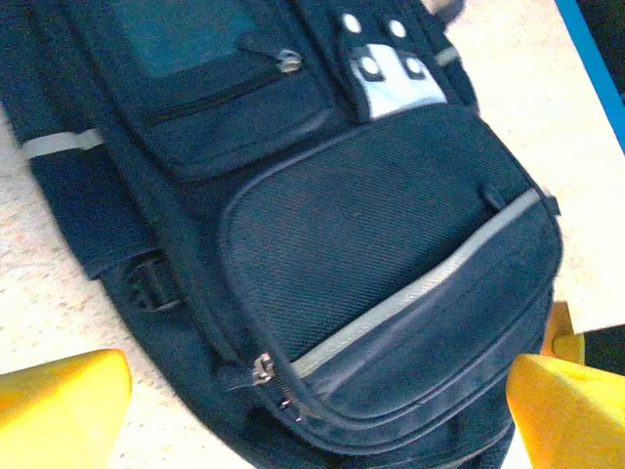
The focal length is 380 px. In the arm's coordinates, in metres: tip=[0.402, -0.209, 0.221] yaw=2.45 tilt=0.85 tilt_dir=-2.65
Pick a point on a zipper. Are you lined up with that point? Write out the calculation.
Zipper: at (289, 63)
Where the gripper would land, going straight down: (224, 360)
Gap right in the picture ~ 0.020 m
Gap up in the picture ~ 0.178 m
Picture right, in the arm's axes = (cos(yaw), sin(yaw)) = (cos(2.45), sin(2.45)) = (-0.770, 0.638)
Picture up, in the arm's axes = (-sin(yaw), cos(yaw)) = (-0.638, -0.770)
Move = gap right * picture right + gap up * picture up = 0.020 * (-0.770, 0.638) + 0.178 * (-0.638, -0.770) = (-0.129, -0.124) m
Goal = tip + move = (0.402, -0.209) + (-0.129, -0.124) = (0.273, -0.333) m
Distance to move = sqrt((-0.129)**2 + (-0.124)**2) = 0.179 m
Lined up (within 0.02 m)? 0.179 >= 0.02, so no
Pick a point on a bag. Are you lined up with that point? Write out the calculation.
Bag: at (280, 183)
Where the gripper would land, going straight down: (224, 360)
Gap right in the picture ~ 0.019 m
Gap up in the picture ~ 0.096 m
Picture right, in the arm's axes = (cos(yaw), sin(yaw)) = (cos(2.45), sin(2.45)) = (-0.770, 0.638)
Picture up, in the arm's axes = (-sin(yaw), cos(yaw)) = (-0.638, -0.770)
Move = gap right * picture right + gap up * picture up = 0.019 * (-0.770, 0.638) + 0.096 * (-0.638, -0.770) = (-0.076, -0.062) m
Goal = tip + move = (0.402, -0.209) + (-0.076, -0.062) = (0.326, -0.271) m
Distance to move = sqrt((-0.076)**2 + (-0.062)**2) = 0.098 m
Lined up (within 0.02 m)? 0.098 >= 0.02, so no
